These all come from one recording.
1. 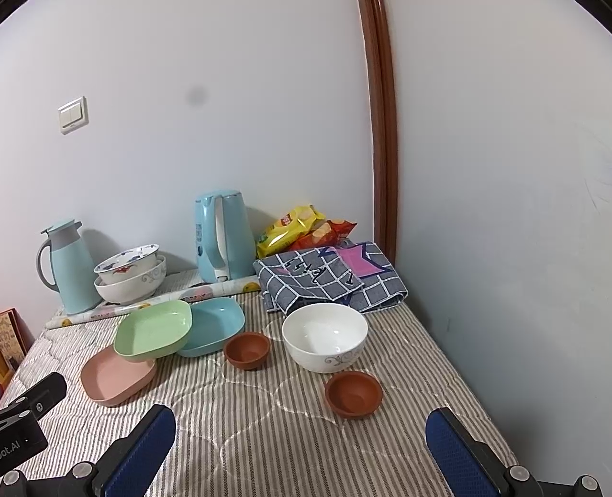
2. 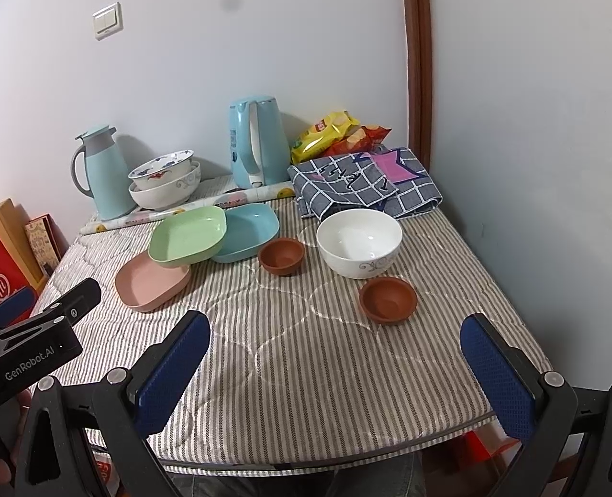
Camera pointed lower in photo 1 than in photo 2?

no

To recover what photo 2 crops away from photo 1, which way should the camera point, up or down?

up

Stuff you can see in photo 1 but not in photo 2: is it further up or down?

up

